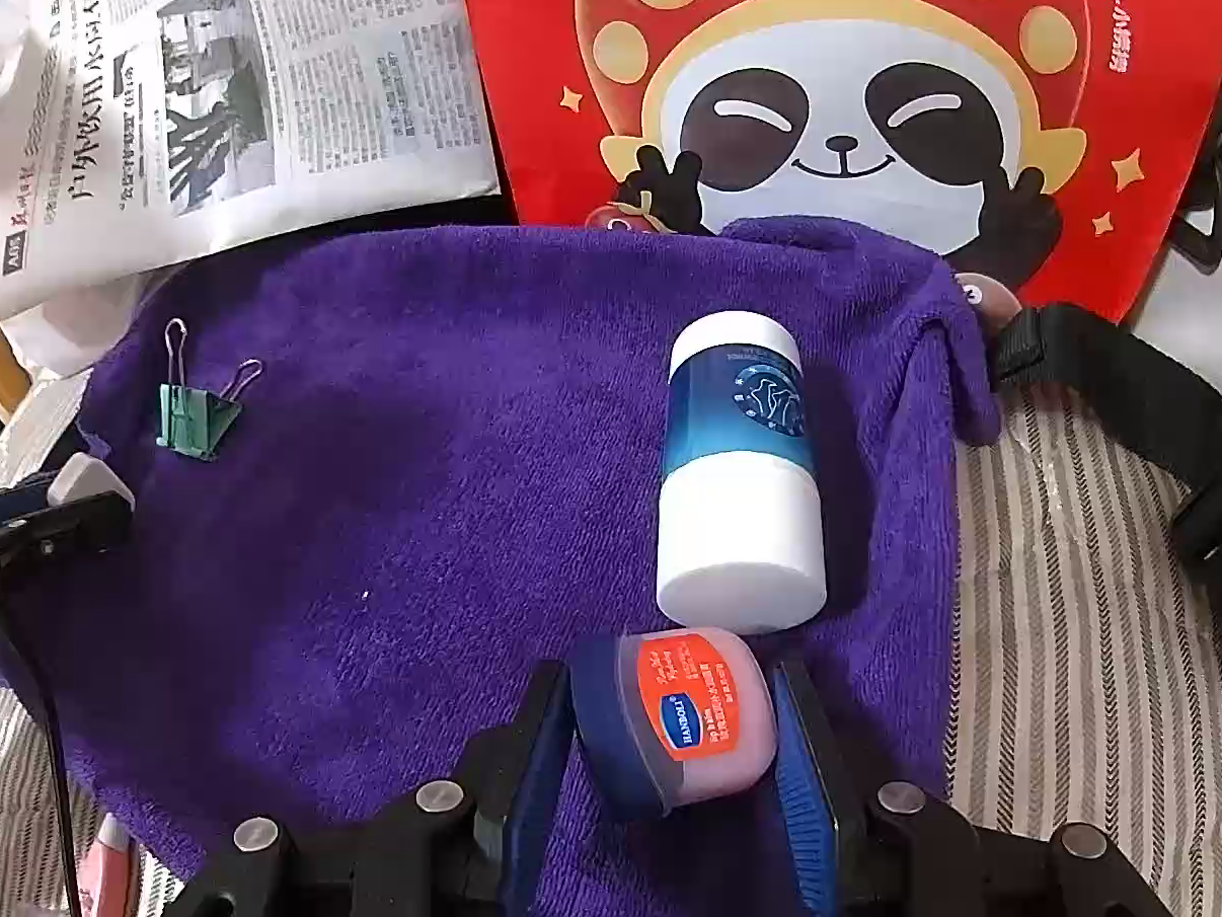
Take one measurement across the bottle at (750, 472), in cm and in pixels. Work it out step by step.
True size ≈ 3.2 cm
Opposite edges: (665, 472), (813, 472)
Size in pixels = 813 - 665 = 148 px
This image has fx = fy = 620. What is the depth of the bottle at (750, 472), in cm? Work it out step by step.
Depth = focal length × true size / size in pixels = 620 × 3.2 / 148 = 13.4 cm
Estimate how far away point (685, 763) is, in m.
0.10
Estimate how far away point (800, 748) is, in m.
0.09
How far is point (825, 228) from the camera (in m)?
0.17
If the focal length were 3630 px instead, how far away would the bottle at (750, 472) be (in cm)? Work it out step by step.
Depth = focal length × true size / size in pixels = 3630 × 3.2 / 148 = 78.5 cm
